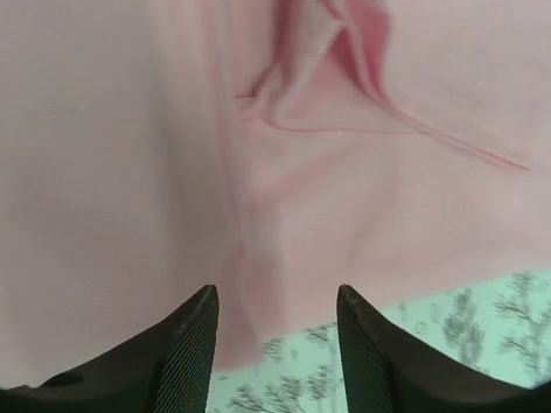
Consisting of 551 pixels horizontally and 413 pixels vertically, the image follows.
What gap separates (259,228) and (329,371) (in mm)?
83

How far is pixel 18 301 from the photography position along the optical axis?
0.572ft

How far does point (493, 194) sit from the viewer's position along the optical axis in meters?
0.242

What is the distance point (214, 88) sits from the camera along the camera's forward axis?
18.8 cm

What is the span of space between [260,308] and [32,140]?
11.5cm

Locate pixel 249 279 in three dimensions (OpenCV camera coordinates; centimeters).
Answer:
(-1.2, 3.3, 20.4)

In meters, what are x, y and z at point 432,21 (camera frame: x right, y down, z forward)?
(0.073, -0.086, 0.216)

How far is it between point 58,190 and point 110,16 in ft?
0.220

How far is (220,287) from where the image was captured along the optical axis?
20.0 centimetres

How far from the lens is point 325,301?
0.713ft

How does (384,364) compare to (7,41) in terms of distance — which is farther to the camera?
(7,41)

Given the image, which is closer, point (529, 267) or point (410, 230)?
point (410, 230)

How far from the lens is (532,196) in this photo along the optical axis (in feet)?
0.824

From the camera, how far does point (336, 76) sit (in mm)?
204

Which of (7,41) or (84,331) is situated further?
(84,331)

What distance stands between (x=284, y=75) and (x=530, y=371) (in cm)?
23.0

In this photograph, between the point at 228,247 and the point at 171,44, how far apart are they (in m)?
0.084

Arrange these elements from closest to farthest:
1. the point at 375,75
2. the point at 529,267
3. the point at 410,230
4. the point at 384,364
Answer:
1. the point at 384,364
2. the point at 375,75
3. the point at 410,230
4. the point at 529,267

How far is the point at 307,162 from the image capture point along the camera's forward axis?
20.5cm

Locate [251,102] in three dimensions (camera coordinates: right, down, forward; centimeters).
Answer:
(-1.0, -4.3, 19.4)

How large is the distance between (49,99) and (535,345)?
0.941ft

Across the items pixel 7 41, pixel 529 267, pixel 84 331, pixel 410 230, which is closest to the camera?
pixel 7 41

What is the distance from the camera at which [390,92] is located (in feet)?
0.701
